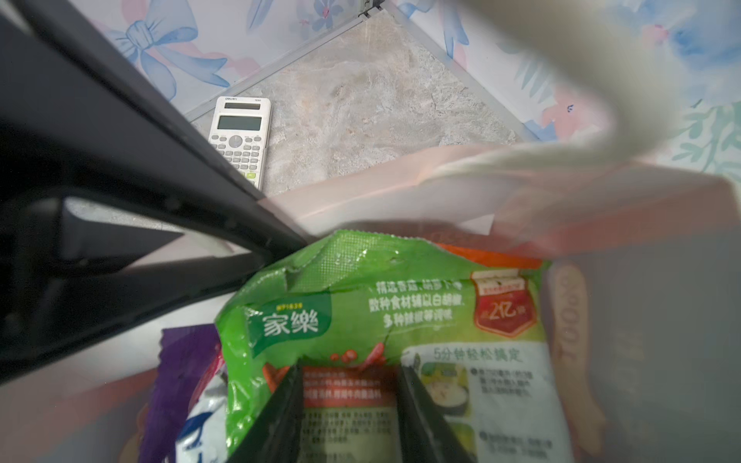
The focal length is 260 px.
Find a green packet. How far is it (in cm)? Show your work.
Location: (371, 299)
Edges: (221, 340), (547, 349)
Span in the image = sqrt((547 - 221)^2 + (349 - 340)^2) = 326 px
Actual span: about 11.2 cm
Distance from the camera = focal length * actual span / span in the image = 260 * 11.2 / 326 = 8.9 cm
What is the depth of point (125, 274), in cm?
7.0
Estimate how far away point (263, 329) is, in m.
0.088
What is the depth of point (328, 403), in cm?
8.7
